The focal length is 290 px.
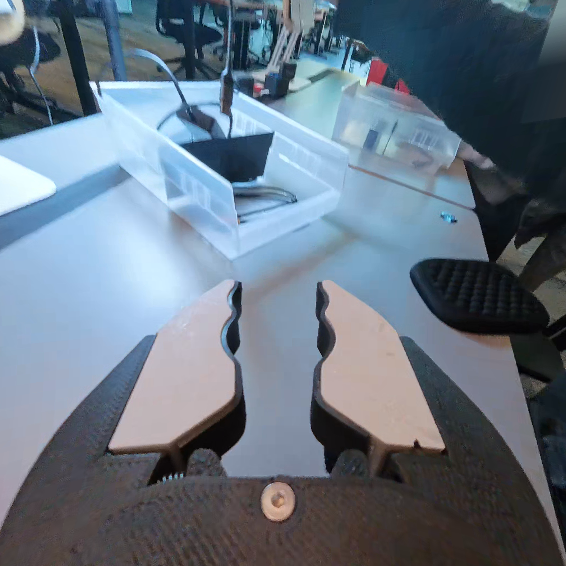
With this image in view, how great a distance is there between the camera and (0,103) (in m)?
1.714

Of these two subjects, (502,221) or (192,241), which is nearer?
(192,241)

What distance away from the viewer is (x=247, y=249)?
1.190 ft

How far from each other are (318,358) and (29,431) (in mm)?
231

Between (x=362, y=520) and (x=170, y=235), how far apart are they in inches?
14.71

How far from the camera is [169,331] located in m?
0.093

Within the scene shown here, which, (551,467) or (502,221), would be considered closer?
(551,467)

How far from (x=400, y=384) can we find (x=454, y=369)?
28.7 cm

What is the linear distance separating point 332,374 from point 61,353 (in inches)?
10.01

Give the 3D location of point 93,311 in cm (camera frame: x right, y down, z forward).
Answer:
(-17.9, 2.9, 26.8)

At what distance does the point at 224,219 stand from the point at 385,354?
268 millimetres

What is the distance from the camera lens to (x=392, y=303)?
36.5 cm

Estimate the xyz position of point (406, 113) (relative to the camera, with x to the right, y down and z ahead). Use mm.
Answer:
(267, -362, 663)

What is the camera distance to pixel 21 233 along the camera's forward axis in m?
0.318

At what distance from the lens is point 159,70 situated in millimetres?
3423

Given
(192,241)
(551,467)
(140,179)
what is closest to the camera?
(551,467)

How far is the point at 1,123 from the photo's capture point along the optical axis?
185.6 centimetres

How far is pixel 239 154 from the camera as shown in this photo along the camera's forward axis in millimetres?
449

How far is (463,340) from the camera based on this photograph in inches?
13.52

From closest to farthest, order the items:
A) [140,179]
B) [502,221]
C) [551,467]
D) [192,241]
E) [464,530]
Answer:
[464,530] < [551,467] < [192,241] < [140,179] < [502,221]

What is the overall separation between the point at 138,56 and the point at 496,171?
4341 mm

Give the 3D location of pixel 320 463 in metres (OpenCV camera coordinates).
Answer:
(0.028, 0.141, 0.214)

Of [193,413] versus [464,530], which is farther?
[193,413]
